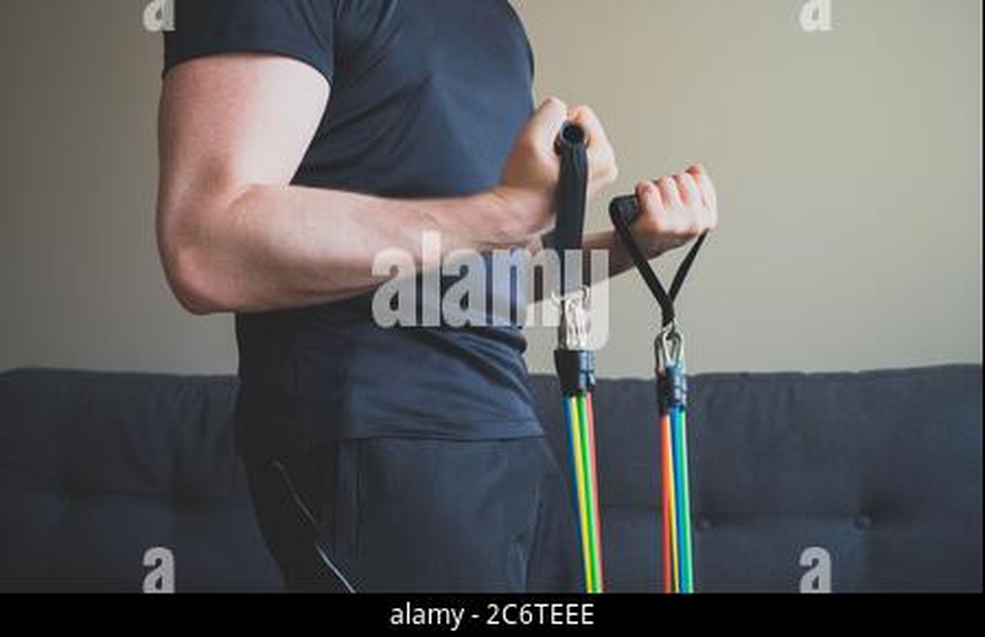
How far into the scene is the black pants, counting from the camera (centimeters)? Its depth is about 113.5 centimetres.
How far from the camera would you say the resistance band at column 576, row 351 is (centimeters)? Maybe 107.1 centimetres.
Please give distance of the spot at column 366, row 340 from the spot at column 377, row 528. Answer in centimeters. ~15.5 centimetres
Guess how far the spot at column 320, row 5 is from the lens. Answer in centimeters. 109.8 centimetres or so.
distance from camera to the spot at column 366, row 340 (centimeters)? That's 115.8 centimetres.
